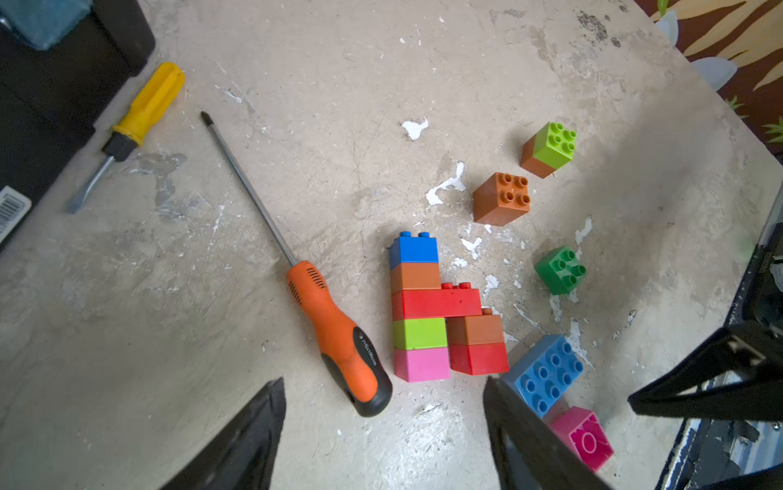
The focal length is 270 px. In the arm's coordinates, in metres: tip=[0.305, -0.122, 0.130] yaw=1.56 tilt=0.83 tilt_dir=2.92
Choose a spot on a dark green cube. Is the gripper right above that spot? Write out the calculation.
Dark green cube: pixel (560, 268)
Where the gripper would land: (358, 372)
Error right in the picture ≈ 0.186 m
Error up in the picture ≈ 0.077 m
Picture right, in the arm's axes = (cos(yaw), sin(yaw)) = (cos(1.56), sin(1.56)) = (0.011, 1.000)
Picture up, in the arm's axes = (-sin(yaw), cos(yaw)) = (-1.000, 0.011)
Move = error right × picture right + error up × picture up = 0.186 × (0.011, 1.000) + 0.077 × (-1.000, 0.011) = (-0.075, 0.187) m
New position = tip + move = (0.305, -0.122) + (-0.075, 0.187) = (0.230, 0.065) m
Length of the move = √((-0.075)² + 0.187²) = 0.201 m
Lined up (within 0.02 m)? 0.201 ≥ 0.02, so no
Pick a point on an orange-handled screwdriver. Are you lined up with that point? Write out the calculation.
Orange-handled screwdriver: pixel (338, 335)
Where the gripper would land: (358, 372)
Error right in the picture ≈ -0.013 m
Error up in the picture ≈ 0.021 m
Picture right, in the arm's axes = (cos(yaw), sin(yaw)) = (cos(1.56), sin(1.56)) = (0.011, 1.000)
Picture up, in the arm's axes = (-sin(yaw), cos(yaw)) = (-1.000, 0.011)
Move = error right × picture right + error up × picture up = -0.013 × (0.011, 1.000) + 0.021 × (-1.000, 0.011) = (-0.021, -0.013) m
New position = tip + move = (0.305, -0.122) + (-0.021, -0.013) = (0.284, -0.135) m
Length of the move = √((-0.021)² + (-0.013)²) = 0.025 m
Lined up (within 0.02 m)? 0.025 ≥ 0.02, so no
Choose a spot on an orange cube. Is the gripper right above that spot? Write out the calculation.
Orange cube: pixel (502, 198)
Where the gripper would land: (358, 372)
Error right in the picture ≈ 0.119 m
Error up in the picture ≈ 0.126 m
Picture right, in the arm's axes = (cos(yaw), sin(yaw)) = (cos(1.56), sin(1.56)) = (0.011, 1.000)
Picture up, in the arm's axes = (-sin(yaw), cos(yaw)) = (-1.000, 0.011)
Move = error right × picture right + error up × picture up = 0.119 × (0.011, 1.000) + 0.126 × (-1.000, 0.011) = (-0.125, 0.120) m
New position = tip + move = (0.305, -0.122) + (-0.125, 0.120) = (0.180, -0.002) m
Length of the move = √((-0.125)² + 0.120²) = 0.173 m
Lined up (within 0.02 m)? 0.173 ≥ 0.02, so no
